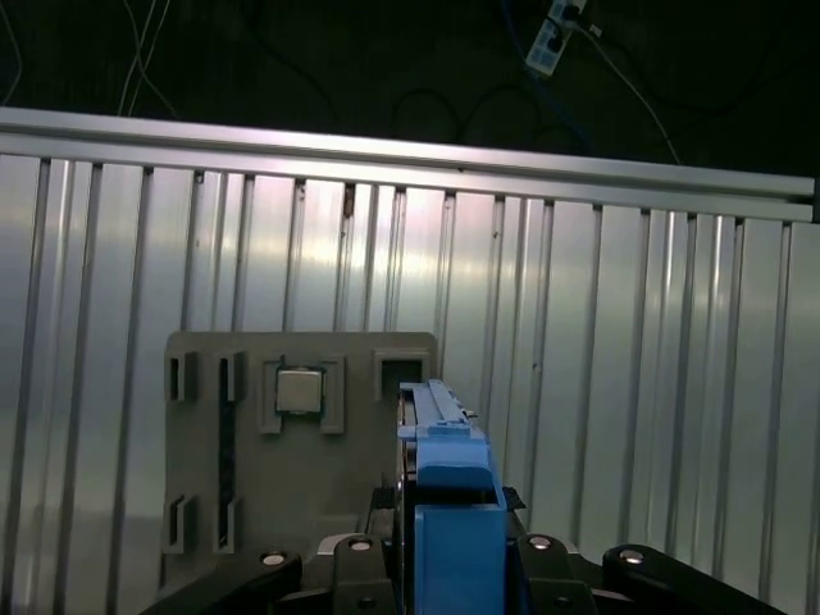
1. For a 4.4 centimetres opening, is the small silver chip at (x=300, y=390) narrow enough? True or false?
True
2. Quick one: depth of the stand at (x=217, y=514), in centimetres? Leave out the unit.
36.7
